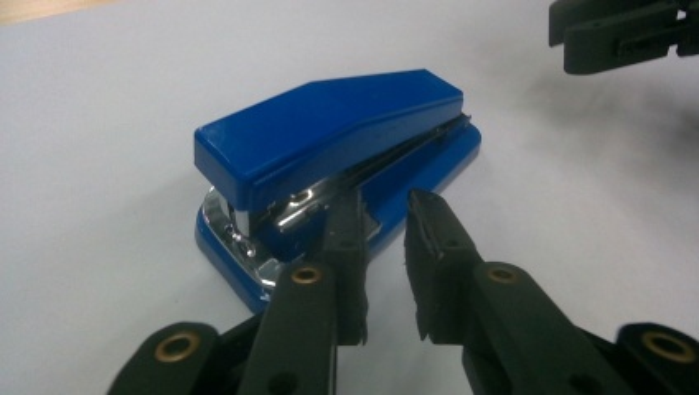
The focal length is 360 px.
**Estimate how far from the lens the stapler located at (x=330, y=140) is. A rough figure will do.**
4 inches.

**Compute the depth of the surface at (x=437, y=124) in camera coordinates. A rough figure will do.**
6 inches.

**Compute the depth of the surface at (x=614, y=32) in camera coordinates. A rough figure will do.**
6 inches.

